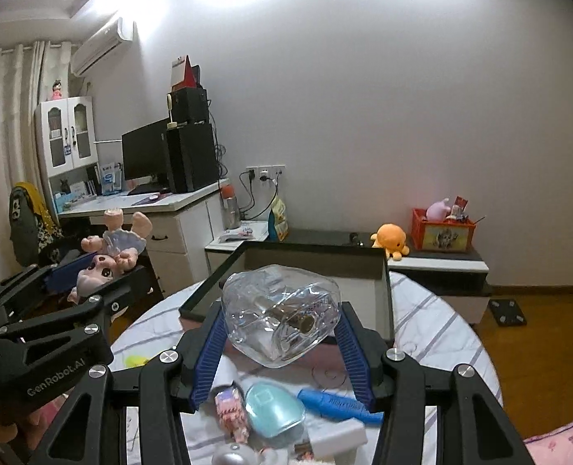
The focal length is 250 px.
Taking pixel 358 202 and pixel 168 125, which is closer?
pixel 168 125

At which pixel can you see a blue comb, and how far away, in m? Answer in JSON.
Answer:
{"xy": [338, 407], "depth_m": 0.210}

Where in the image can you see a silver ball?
(233, 462)

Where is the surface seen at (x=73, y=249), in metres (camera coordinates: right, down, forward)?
(-1.625, 0.105, 1.427)

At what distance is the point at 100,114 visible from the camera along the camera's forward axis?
1674 mm

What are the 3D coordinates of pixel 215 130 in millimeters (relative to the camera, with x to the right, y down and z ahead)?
(-434, -637, 1451)

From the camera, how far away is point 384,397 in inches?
2.37

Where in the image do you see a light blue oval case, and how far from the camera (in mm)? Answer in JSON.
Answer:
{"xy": [274, 415], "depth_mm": 194}

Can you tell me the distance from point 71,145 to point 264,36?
6.048 ft

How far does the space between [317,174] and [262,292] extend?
1338 millimetres

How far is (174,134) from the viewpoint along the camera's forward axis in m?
1.159

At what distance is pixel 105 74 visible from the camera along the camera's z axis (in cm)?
150.0

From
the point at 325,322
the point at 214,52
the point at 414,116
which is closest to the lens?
the point at 325,322

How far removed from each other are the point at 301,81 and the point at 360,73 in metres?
0.321

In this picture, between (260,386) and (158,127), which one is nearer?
(260,386)

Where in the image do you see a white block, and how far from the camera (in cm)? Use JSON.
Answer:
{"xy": [338, 438], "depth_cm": 16.0}

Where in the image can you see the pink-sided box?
(384, 292)

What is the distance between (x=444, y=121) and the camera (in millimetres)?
1069

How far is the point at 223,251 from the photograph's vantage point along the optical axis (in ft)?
4.175

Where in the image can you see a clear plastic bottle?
[280,316]

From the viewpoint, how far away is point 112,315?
0.348 feet

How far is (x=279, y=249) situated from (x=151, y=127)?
1430mm

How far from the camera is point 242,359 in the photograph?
29.6cm
